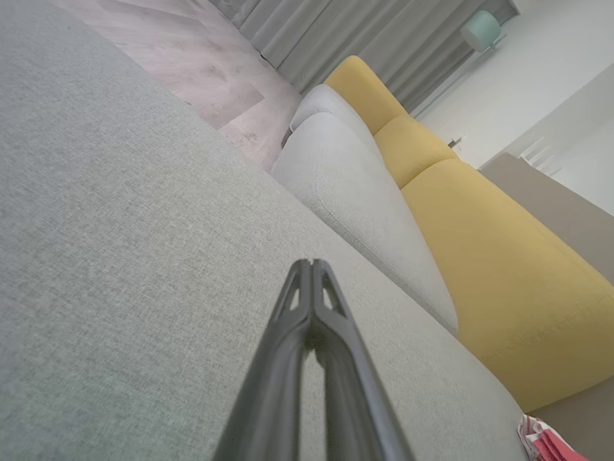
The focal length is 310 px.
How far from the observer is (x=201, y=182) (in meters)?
0.267

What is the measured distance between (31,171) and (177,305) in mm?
105

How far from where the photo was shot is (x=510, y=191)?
150.6cm

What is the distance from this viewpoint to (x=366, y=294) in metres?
0.355

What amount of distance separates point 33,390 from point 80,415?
0.064ft

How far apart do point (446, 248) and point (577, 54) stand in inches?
66.91

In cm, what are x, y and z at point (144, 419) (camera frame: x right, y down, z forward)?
(-7.0, 8.1, 12.8)

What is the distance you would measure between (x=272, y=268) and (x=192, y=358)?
107 millimetres

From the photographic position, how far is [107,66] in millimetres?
297

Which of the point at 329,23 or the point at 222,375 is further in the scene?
the point at 329,23

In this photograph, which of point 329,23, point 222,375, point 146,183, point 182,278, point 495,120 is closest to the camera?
point 222,375

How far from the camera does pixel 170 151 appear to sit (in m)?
0.267

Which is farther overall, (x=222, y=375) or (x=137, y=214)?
(x=137, y=214)

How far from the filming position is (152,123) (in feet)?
0.920

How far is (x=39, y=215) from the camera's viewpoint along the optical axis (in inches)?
5.97

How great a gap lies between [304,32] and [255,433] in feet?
12.107

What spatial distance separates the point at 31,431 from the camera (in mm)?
103

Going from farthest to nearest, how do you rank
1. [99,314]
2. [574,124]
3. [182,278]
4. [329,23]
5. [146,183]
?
[329,23], [574,124], [146,183], [182,278], [99,314]

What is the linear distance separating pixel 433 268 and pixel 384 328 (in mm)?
620

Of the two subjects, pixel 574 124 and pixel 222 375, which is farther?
pixel 574 124

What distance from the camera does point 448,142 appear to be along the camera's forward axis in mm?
2344

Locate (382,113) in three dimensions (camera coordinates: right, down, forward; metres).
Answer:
(0.624, -0.976, 2.637)

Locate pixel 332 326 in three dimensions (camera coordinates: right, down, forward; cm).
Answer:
(0.6, 2.3, 7.5)
